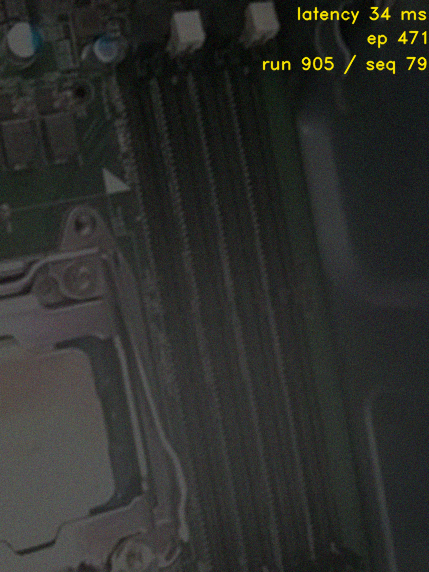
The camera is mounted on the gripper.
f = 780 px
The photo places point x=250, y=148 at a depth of 20.3cm.
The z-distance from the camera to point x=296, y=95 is 21.3cm.
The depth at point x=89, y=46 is 18.8cm.
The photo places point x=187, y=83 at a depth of 19.6cm.
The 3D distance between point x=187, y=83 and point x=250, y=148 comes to 2.3cm.
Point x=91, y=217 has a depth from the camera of 19.0cm.
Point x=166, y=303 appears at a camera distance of 19.8cm.
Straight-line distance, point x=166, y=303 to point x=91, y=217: 2.9cm.
